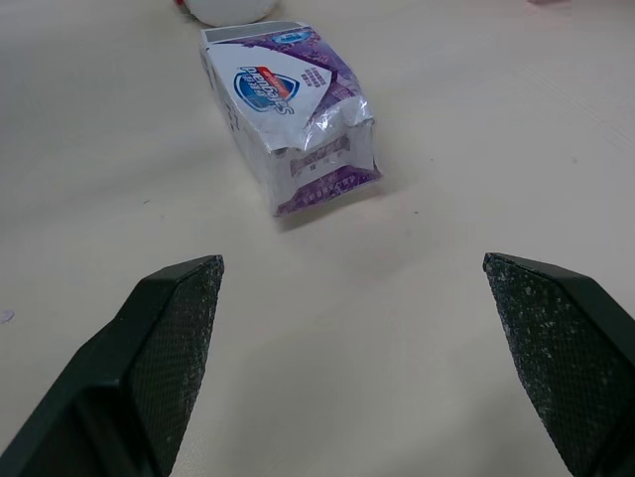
estimated 3D distance, the pack at [290, 113] to point [560, 358] = 5 inches
greater camera distance (point [269, 149], point [174, 368]) = point [269, 149]
depth at the pack at [290, 113] = 6 inches
depth to point [361, 193] = 7 inches
point [560, 358] range from camera = 3 inches
point [587, 378] to point [174, 368] straight line = 3 inches
nearer item, point [324, 99] vs point [587, 378] = point [587, 378]
